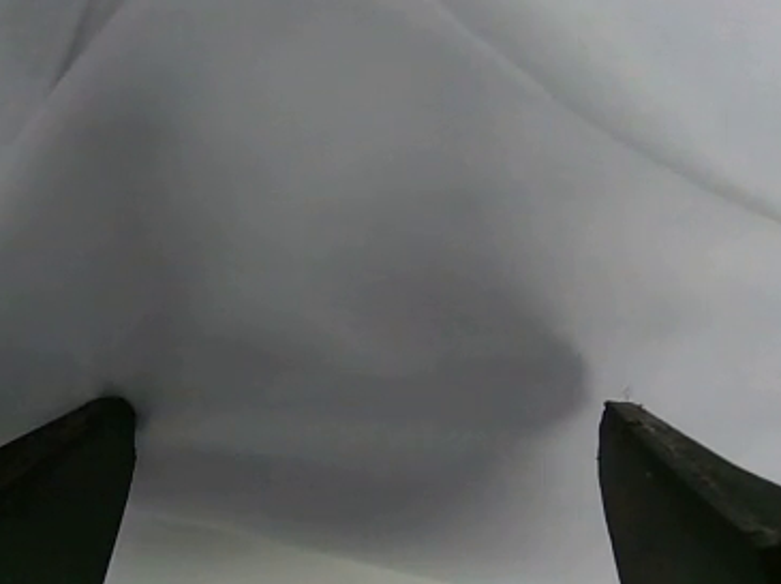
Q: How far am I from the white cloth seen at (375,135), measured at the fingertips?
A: 5.0 centimeters.
